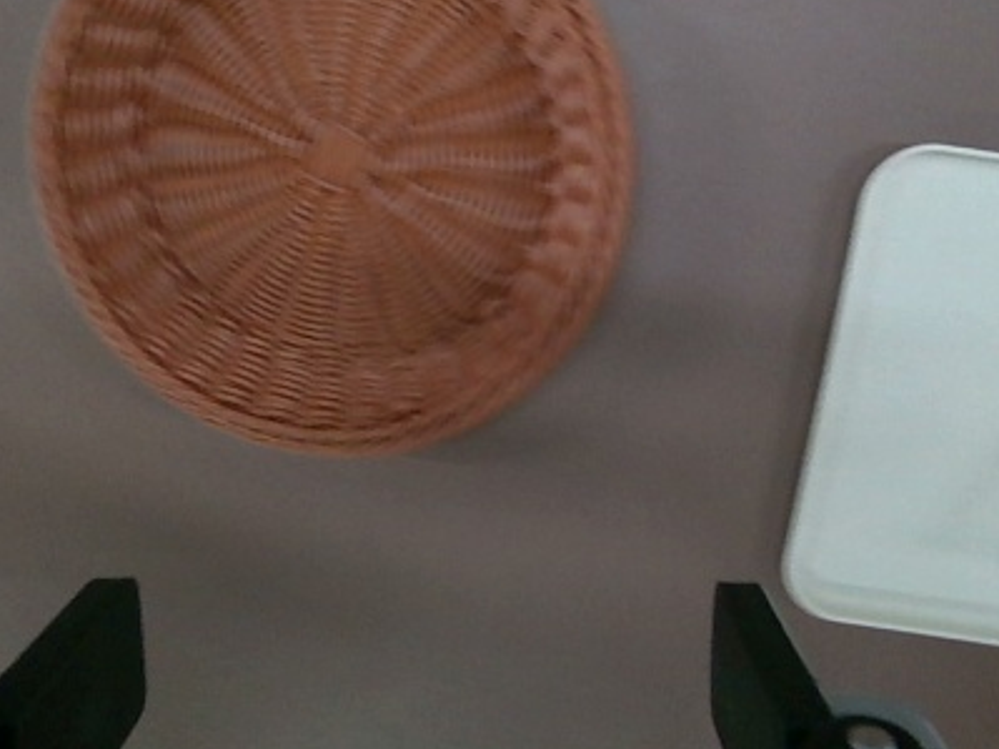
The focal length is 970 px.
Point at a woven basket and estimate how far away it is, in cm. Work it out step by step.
Location: (331, 116)
Edge pixels: (36, 147), (629, 147)
Size in pixels = 629 - 36 = 593 px
Physical size ~ 28.8 cm
Depth = focal length * physical size / size in pixels = 970 * 28.8 / 593 = 47.1 cm
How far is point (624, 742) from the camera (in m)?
0.574
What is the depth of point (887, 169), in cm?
49.4
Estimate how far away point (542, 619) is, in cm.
56.3
